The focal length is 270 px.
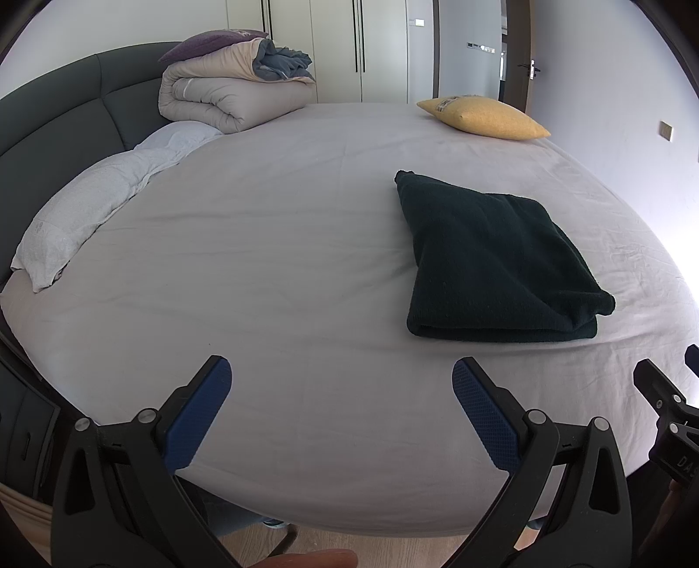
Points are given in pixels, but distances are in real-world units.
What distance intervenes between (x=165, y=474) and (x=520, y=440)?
0.271 feet

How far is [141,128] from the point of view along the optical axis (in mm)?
814

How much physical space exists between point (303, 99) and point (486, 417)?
51.36 inches

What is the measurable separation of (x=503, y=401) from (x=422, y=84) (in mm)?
2420

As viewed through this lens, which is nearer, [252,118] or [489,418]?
[489,418]

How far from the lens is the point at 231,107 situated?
2.553ft

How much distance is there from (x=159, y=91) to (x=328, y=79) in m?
1.341

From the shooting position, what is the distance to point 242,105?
780 millimetres

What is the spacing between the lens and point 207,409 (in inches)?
2.83

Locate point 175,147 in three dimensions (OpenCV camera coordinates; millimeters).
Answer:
(-585, -488, 715)

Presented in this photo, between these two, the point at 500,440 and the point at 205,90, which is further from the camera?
the point at 205,90

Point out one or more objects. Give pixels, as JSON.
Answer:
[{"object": "bed", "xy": [284, 271]}]

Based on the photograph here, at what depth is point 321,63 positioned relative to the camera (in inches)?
61.95

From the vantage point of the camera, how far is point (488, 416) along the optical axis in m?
0.069

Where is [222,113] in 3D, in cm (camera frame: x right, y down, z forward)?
(-46.9, -67.1, 81.0)

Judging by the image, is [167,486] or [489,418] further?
[489,418]

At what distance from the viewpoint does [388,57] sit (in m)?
1.526

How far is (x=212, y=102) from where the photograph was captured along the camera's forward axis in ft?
2.595
